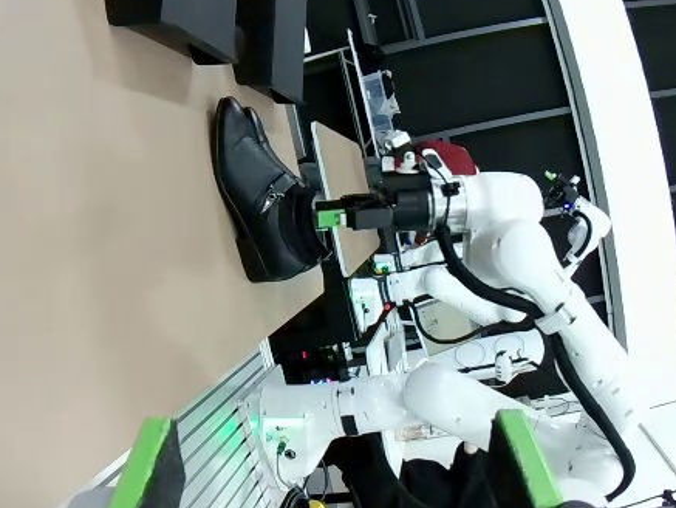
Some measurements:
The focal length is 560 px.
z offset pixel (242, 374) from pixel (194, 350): 436 millimeters.
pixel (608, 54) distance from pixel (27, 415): 4713 millimeters.
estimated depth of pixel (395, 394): 998 millimeters.
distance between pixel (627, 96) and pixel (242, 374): 4173 millimeters.
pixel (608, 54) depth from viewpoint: 3996 millimeters.
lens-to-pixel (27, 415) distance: 326 millimeters.
